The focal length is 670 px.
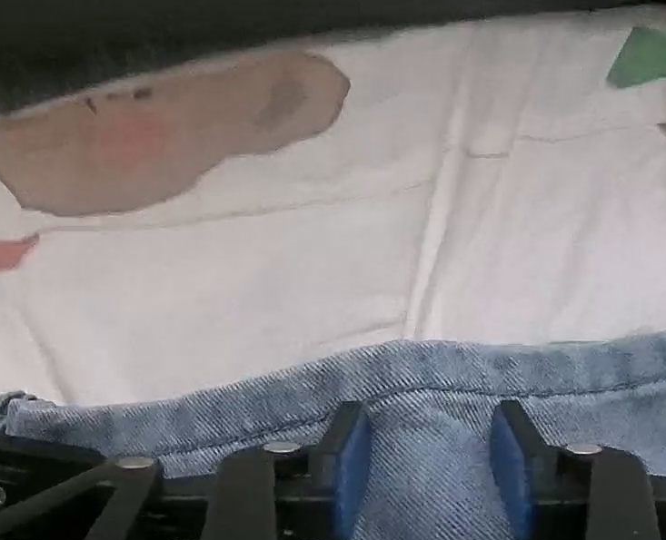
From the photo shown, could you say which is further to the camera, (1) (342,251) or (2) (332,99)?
(2) (332,99)

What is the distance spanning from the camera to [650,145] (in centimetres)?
25.8

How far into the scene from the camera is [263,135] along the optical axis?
301 mm

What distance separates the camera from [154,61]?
14.22 inches

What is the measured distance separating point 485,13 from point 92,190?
0.219 m

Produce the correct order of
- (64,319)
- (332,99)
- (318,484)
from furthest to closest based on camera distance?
1. (332,99)
2. (64,319)
3. (318,484)

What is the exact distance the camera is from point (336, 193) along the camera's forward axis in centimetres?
27.1

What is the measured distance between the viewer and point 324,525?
3.54 inches

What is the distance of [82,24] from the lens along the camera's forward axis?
0.352 m

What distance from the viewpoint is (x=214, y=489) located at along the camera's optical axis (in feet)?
0.281

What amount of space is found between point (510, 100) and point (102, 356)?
0.673 ft

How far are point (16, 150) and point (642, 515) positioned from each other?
0.344 m

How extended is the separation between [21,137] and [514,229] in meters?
0.263

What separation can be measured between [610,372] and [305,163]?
0.172 metres

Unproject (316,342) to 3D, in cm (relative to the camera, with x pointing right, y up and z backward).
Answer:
(-0.6, -2.4, -22.5)

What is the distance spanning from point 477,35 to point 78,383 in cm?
25.3

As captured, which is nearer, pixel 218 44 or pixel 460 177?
pixel 460 177

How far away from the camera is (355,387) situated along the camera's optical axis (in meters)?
0.147

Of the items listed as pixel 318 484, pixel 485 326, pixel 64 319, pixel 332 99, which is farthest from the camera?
pixel 332 99

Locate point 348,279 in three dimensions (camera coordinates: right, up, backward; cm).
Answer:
(0.5, -0.4, -24.1)

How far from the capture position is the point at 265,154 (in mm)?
292

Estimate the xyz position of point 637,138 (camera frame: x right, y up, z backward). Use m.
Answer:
(0.129, 0.057, -0.262)

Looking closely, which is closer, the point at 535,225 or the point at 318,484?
the point at 318,484
